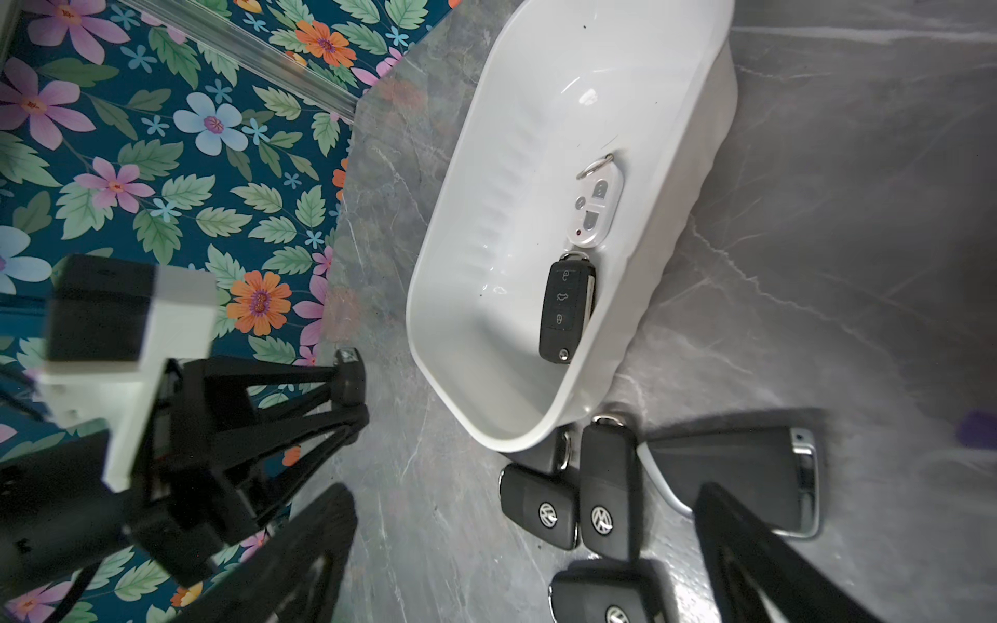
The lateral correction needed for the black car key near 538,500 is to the right.
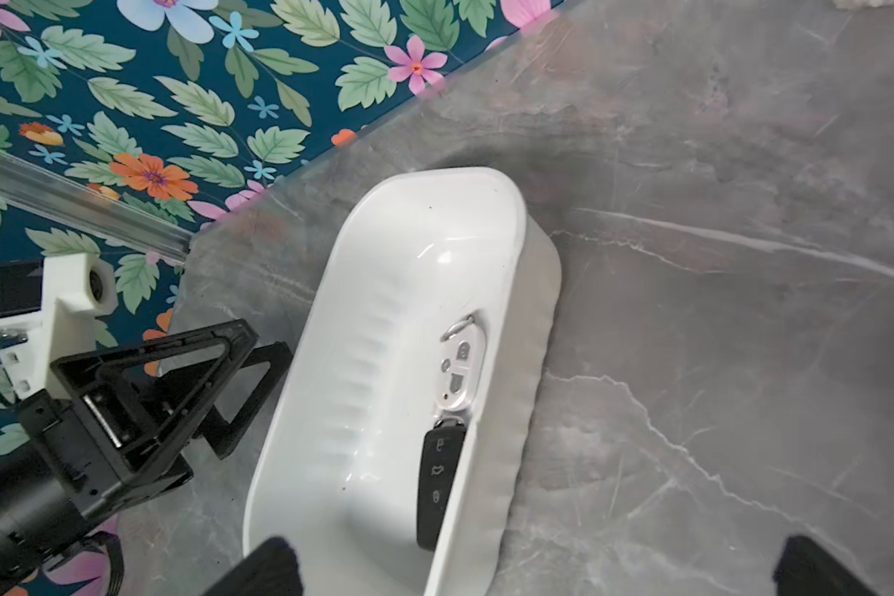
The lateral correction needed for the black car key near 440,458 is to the left.
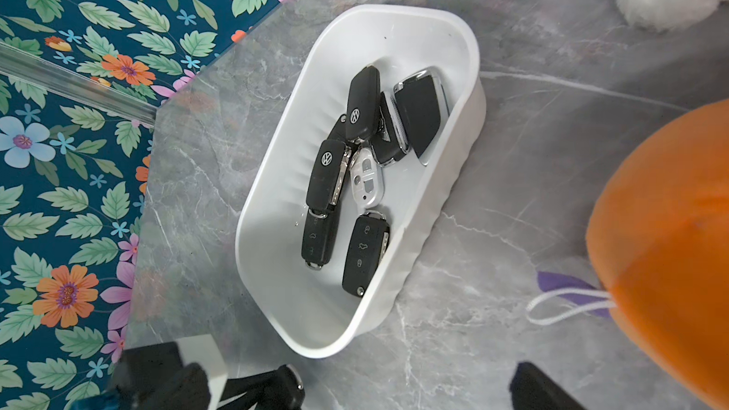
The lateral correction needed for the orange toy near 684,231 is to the right.
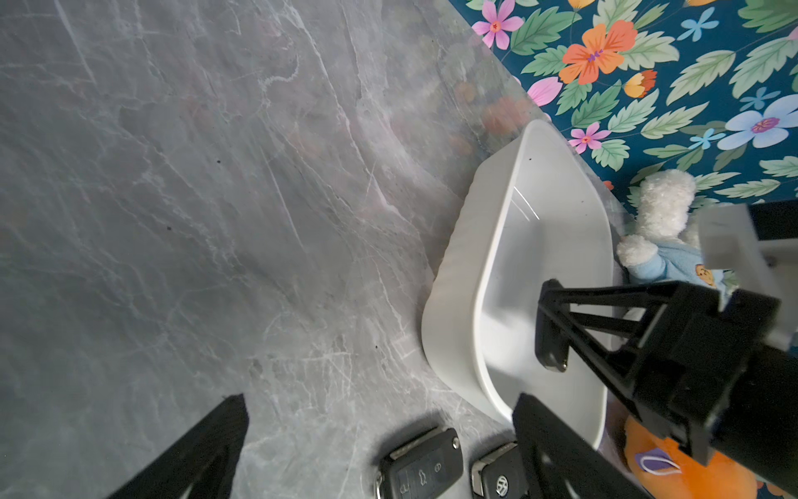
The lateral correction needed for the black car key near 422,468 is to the right.
